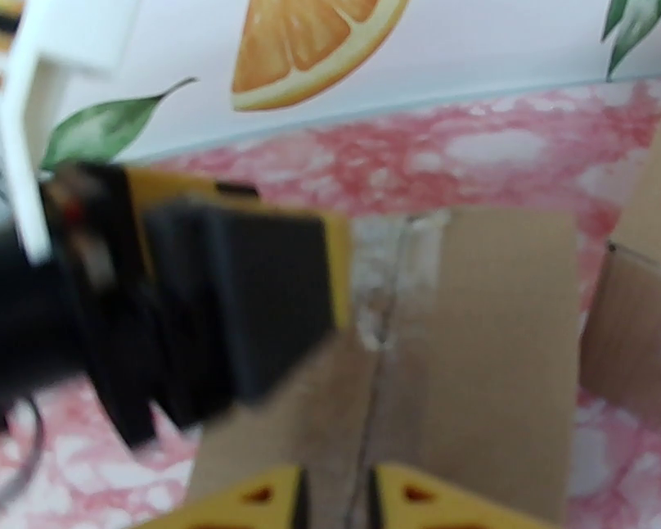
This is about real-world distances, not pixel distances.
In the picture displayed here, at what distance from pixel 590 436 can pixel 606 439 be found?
0.01 meters

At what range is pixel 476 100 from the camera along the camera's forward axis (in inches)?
18.49

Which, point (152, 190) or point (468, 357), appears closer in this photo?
point (468, 357)

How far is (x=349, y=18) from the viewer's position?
0.44 meters

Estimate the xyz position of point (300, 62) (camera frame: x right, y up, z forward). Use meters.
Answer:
(-0.029, 0.188, 0.488)

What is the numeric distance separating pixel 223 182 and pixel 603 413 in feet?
0.85

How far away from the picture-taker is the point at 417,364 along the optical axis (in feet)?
0.60

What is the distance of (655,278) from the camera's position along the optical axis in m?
0.17

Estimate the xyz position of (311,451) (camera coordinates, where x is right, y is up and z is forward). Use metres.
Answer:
(-0.007, -0.064, 0.178)

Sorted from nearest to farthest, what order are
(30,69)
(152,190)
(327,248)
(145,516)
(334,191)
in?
(30,69)
(327,248)
(152,190)
(145,516)
(334,191)

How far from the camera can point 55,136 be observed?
0.59 m

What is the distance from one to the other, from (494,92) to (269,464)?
0.43m

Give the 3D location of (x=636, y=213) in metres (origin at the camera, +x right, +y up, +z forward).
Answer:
(0.116, 0.018, 0.182)

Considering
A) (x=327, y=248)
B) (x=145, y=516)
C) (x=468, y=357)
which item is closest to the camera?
(x=327, y=248)

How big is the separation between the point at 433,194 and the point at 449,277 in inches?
9.69

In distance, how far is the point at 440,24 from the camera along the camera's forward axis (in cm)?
43.7

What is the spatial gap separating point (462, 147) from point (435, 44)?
10.0 centimetres

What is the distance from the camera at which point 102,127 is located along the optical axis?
580 millimetres

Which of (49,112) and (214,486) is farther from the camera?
(214,486)

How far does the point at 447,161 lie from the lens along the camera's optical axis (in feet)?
1.45

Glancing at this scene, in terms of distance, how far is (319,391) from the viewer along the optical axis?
0.19 metres

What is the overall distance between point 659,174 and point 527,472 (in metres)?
0.13

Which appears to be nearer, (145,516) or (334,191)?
(145,516)
